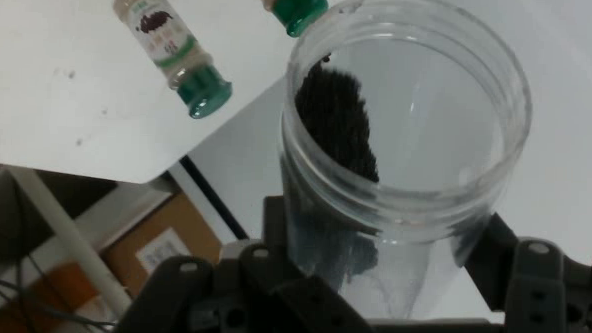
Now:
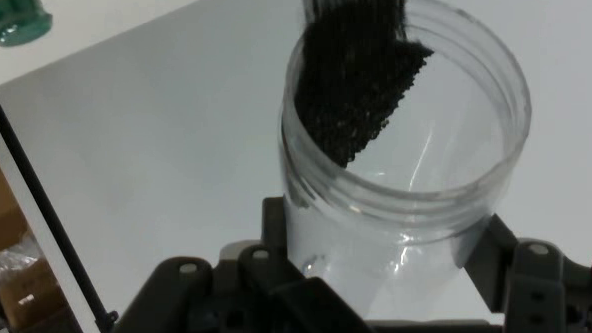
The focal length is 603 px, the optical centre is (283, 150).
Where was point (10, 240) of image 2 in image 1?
hidden
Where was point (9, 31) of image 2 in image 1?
[201, 105]
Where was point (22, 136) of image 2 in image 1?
[217, 189]
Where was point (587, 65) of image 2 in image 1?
out of view
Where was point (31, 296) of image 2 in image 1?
hidden
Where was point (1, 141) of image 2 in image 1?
[202, 197]
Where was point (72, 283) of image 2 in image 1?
hidden
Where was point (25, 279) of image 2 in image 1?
hidden
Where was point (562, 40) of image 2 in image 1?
out of view
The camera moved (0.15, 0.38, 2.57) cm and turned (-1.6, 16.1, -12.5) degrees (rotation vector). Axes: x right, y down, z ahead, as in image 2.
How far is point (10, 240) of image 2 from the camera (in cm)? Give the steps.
In image 1: hidden, so can't triangulate
Depth ~ 122.9 cm
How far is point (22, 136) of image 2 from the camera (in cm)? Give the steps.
In image 1: (217, 189)
Lens distortion: small
Without the rotation = (217, 189) rotated by (1.6, -16.1, 12.5) degrees = (31, 139)
Parallax in x = 31 - 22 = 9 px, too small to triangulate
Depth ~ 109.4 cm
